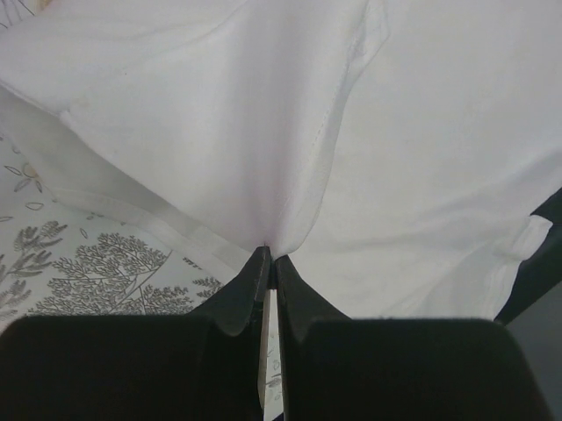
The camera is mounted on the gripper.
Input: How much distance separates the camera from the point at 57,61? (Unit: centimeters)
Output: 17.4
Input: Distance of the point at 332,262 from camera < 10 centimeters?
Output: No
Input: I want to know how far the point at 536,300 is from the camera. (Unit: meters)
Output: 0.388
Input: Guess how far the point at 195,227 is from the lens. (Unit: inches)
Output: 9.4
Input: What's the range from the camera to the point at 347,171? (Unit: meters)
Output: 0.256
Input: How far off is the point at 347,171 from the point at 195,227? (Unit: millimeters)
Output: 118
